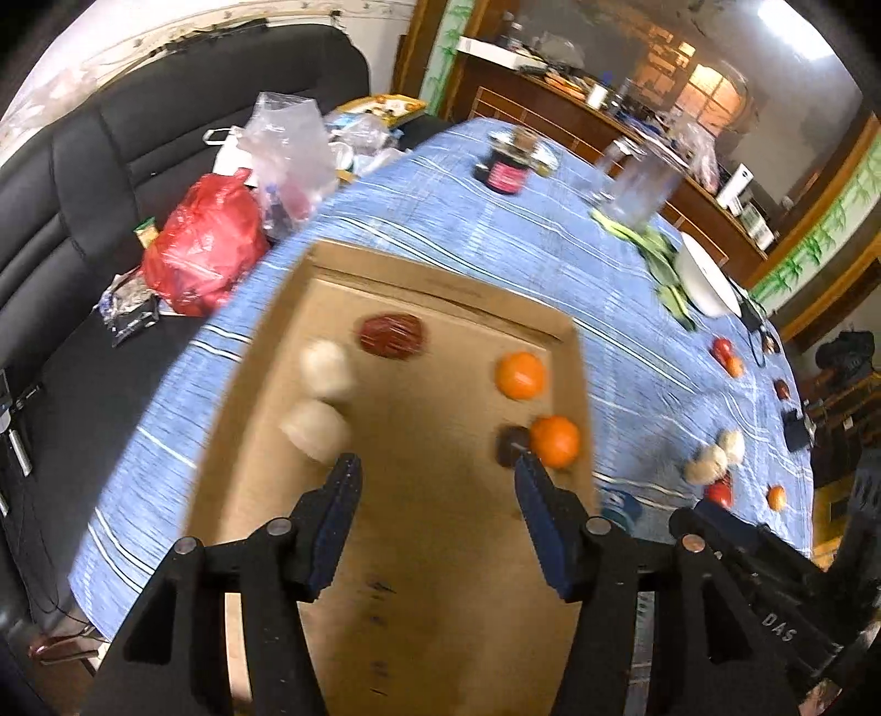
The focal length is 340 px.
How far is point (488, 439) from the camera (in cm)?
21.1
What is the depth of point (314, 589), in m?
0.061
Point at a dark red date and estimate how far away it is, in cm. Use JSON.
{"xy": [392, 336], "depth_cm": 20.4}
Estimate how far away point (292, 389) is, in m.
0.189
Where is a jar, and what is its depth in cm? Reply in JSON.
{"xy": [507, 171], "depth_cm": 35.1}
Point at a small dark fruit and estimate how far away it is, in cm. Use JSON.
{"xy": [509, 445], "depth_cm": 19.6}
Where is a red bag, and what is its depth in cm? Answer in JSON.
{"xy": [203, 242], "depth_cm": 42.8}
